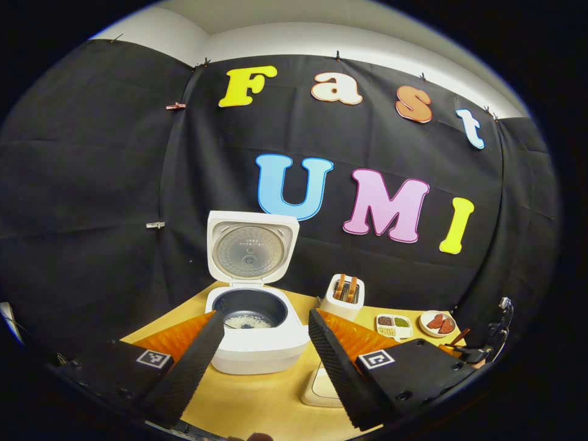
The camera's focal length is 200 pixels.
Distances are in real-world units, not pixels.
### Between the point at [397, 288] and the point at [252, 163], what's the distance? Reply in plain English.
Roughly 0.922 m.

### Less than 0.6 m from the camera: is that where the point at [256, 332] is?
yep

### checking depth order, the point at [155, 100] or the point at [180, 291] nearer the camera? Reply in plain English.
Should be the point at [155, 100].

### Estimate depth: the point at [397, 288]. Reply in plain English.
Looks like 0.770 m.

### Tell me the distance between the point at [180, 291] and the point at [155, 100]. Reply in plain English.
They're about 1.235 m apart.

